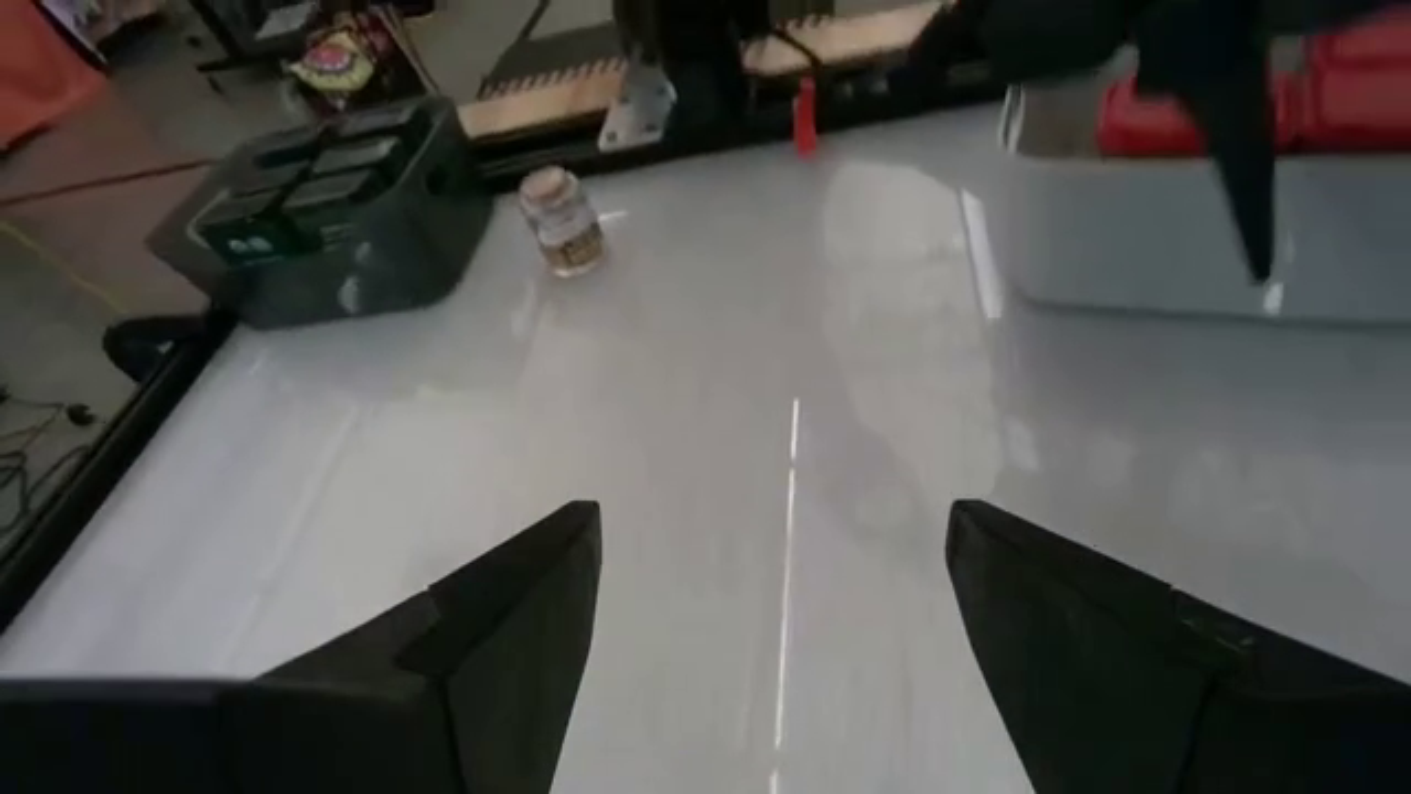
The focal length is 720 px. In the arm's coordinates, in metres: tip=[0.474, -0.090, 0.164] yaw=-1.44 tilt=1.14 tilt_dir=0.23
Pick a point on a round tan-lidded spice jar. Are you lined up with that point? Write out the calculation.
Round tan-lidded spice jar: pixel (556, 206)
Where the gripper would land, going straight down: below the image
Offset right in the image ≈ -0.129 m
Offset up in the image ≈ 0.321 m
Image right, in the arm's axes = (cos(yaw), sin(yaw)) = (cos(-1.44), sin(-1.44)) = (0.130, -0.991)
Image up, in the arm's axes = (-sin(yaw), cos(yaw)) = (0.991, 0.130)
Move = offset right × image right + offset up × image up = -0.129 × (0.130, -0.991) + 0.321 × (0.991, 0.130) = (0.301, 0.170) m
Goal = tip + move = (0.474, -0.090) + (0.301, 0.170) = (0.775, 0.080) m
Distance to move = √(0.301² + 0.170²) = 0.346 m
Lined up (within 0.02 m)? 0.346 ≥ 0.02, so no
